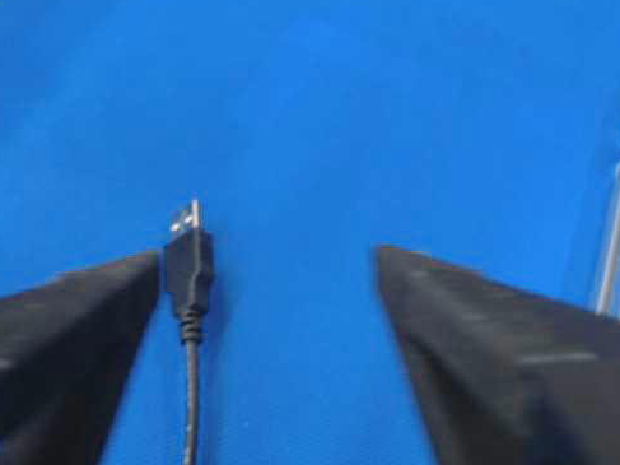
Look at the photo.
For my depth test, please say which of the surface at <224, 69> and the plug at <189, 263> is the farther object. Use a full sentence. Of the surface at <224, 69> and the plug at <189, 263>, the more distant from the viewpoint is the surface at <224, 69>.
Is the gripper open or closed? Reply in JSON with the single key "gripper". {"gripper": "open"}
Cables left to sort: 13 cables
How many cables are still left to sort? There are 13 cables left to sort.
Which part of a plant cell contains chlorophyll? The chloroplast
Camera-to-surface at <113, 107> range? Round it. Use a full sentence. The surface at <113, 107> appears at a camera distance of 30 centimeters.
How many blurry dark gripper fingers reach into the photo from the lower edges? Two fingers
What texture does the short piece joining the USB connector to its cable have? It has a ribbed texture, with ridges running around it.
